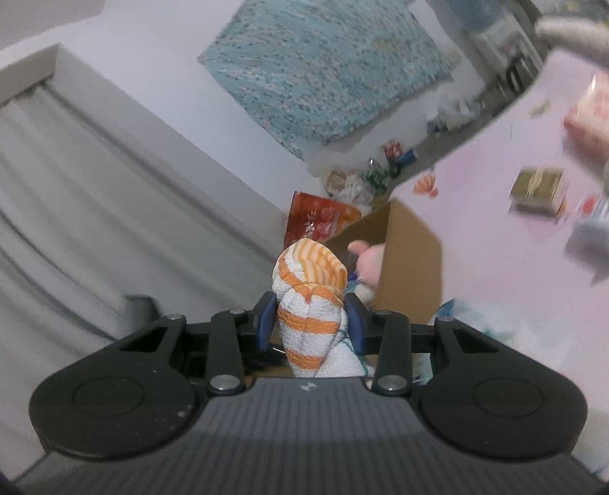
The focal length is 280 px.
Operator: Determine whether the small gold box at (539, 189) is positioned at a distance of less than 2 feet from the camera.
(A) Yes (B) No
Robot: (A)
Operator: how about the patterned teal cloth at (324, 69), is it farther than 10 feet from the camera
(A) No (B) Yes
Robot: (A)
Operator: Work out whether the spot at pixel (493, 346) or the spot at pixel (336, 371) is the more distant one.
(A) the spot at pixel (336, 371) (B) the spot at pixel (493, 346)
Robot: (A)
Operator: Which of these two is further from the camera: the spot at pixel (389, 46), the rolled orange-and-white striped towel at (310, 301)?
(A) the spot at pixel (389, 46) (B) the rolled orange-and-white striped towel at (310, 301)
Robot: (A)
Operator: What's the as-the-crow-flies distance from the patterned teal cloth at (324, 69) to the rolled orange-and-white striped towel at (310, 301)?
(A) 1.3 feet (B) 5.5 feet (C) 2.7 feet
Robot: (B)
